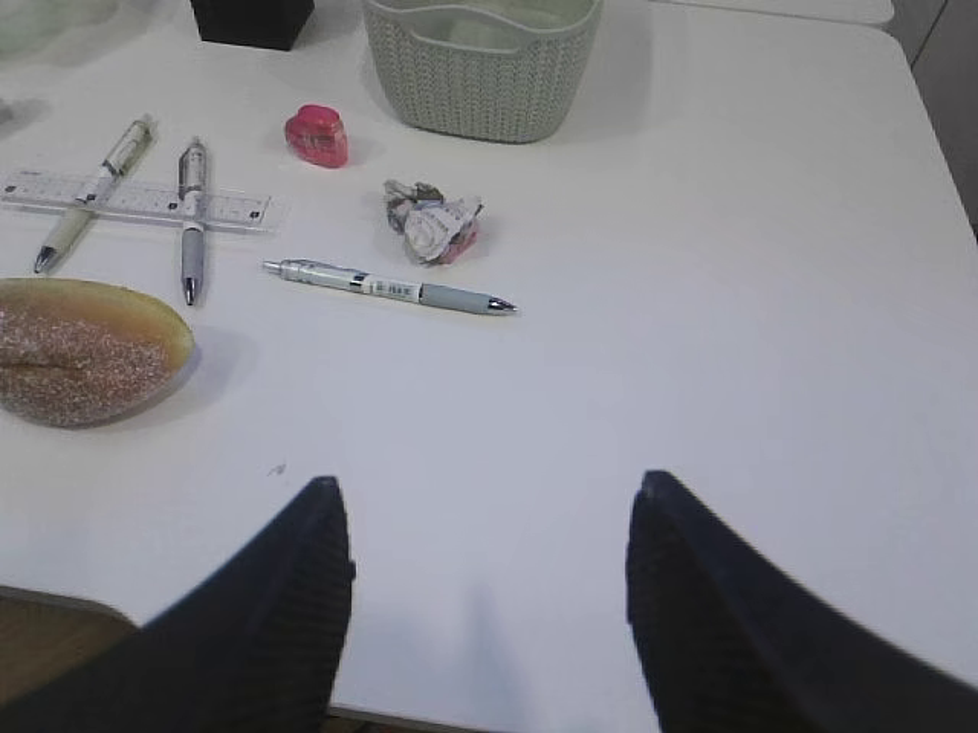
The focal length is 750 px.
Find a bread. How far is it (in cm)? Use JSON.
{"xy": [89, 350], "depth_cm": 33.6}
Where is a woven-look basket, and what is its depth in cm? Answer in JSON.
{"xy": [486, 69], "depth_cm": 47.0}
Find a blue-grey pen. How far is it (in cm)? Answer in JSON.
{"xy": [194, 156], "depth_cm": 48.8}
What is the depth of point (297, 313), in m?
0.423
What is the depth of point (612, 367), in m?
0.409
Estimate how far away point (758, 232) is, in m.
0.481
